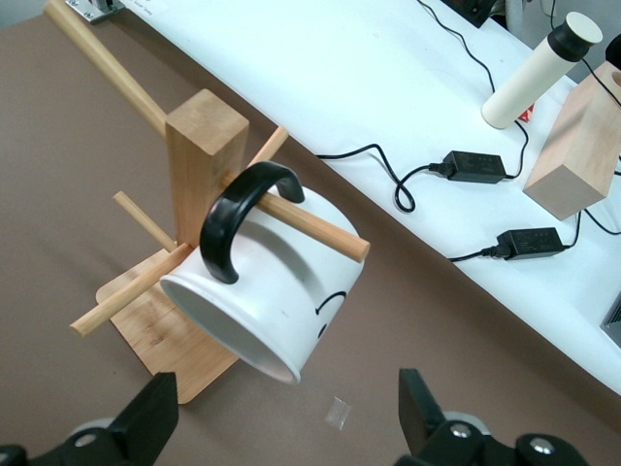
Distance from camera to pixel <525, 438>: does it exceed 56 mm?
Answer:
yep
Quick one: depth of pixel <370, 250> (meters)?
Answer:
Roughly 0.546 m from the viewpoint.
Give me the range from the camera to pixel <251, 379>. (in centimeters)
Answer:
Maybe 43.2 cm.
